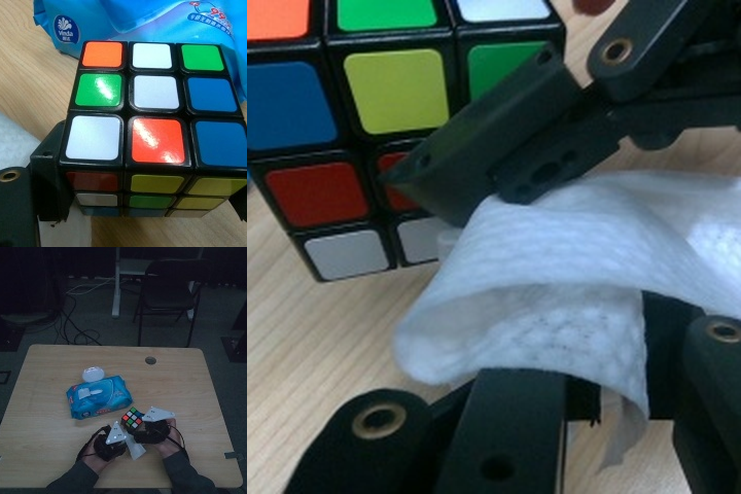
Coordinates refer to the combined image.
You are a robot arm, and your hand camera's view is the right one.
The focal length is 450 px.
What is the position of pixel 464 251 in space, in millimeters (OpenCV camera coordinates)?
(-4, 1, 72)

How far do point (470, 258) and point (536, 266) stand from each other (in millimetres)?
10

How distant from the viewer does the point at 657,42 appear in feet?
0.202

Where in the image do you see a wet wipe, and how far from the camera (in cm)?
(659, 268), 7.6 cm

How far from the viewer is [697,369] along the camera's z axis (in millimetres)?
63

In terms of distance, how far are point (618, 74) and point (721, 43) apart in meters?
0.017

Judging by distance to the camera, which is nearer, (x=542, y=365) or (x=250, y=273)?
(x=542, y=365)

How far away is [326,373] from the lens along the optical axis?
0.480 feet

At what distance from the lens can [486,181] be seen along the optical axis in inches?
3.22

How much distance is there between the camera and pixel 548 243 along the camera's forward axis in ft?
0.235

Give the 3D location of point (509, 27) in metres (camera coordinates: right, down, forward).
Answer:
(0.003, -0.035, 0.072)

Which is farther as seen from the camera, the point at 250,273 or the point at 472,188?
the point at 250,273

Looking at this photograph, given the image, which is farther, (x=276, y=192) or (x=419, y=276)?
(x=419, y=276)

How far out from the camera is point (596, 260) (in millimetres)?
72

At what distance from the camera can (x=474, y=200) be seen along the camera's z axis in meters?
0.074

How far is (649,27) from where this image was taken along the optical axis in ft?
0.205

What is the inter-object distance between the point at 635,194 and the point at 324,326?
11.4 cm

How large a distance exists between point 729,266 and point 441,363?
6.4 cm
